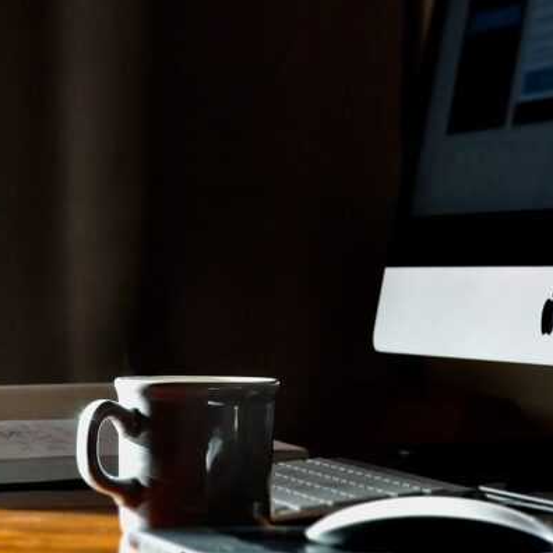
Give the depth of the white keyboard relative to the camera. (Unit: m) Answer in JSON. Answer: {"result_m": 1.4}
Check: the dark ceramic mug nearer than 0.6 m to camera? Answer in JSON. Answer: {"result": false}
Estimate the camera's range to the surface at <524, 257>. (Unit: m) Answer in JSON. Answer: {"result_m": 1.5}
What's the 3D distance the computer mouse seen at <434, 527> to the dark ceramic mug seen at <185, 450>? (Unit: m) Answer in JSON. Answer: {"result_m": 0.2}
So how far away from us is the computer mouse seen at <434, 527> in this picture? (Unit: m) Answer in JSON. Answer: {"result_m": 1.1}
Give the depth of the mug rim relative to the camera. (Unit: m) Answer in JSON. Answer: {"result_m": 1.3}
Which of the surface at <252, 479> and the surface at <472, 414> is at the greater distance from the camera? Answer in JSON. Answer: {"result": "surface at <472, 414>"}
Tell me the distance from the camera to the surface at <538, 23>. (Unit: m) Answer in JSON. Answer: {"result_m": 1.6}
